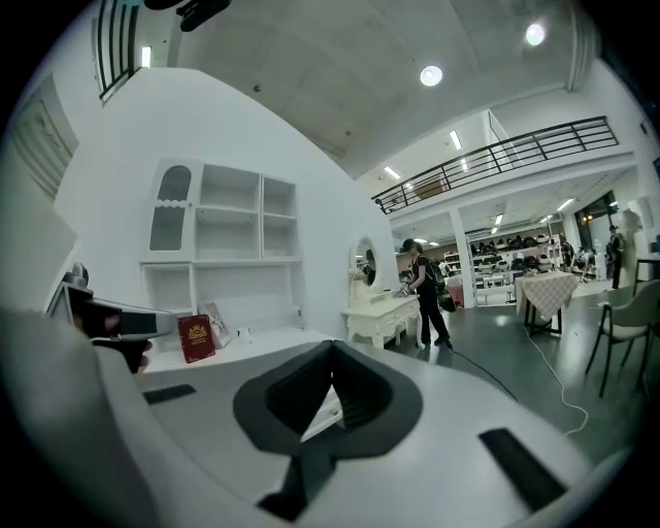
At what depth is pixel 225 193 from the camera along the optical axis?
40.65 inches

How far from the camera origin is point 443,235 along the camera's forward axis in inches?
172.93

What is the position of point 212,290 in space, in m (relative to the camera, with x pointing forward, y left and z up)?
(0.926, 0.847, -0.192)

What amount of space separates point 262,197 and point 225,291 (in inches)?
28.60

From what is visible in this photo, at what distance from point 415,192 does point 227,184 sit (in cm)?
476.8

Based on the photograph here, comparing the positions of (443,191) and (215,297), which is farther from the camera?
(443,191)

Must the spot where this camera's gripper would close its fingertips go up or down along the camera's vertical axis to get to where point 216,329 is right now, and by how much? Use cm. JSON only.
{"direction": "down", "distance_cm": 35.4}

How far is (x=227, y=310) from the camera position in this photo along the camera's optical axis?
964 millimetres

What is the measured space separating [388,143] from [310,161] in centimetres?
422.2

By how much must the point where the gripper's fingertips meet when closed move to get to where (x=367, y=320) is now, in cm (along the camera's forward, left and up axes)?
(127.2, -32.5, -47.9)

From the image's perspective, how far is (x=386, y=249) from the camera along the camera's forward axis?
2.377 m

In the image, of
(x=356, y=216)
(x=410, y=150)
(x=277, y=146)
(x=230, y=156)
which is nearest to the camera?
(x=230, y=156)

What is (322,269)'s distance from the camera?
1560mm

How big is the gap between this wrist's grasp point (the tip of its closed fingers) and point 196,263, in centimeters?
99.6

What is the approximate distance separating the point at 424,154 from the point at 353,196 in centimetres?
476.3

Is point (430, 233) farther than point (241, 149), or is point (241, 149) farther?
point (430, 233)

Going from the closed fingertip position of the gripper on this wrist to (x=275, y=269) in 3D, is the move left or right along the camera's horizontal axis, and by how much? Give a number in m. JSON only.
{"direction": "left", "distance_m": 0.475}

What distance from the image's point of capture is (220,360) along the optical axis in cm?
61.9

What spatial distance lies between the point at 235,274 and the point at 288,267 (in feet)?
1.445

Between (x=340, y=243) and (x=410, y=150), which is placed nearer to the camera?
(x=340, y=243)

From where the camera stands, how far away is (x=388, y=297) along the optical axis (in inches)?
77.59

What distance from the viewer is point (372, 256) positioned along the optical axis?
2.229 m

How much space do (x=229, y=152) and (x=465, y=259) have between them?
448.9 centimetres

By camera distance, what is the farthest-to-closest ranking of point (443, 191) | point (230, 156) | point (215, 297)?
point (443, 191) → point (230, 156) → point (215, 297)

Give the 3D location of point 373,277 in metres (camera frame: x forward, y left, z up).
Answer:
(2.158, -0.574, -0.211)

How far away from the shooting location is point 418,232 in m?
4.946

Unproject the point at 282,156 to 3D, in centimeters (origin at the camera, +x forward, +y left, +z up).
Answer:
(140.2, 53.9, 112.4)
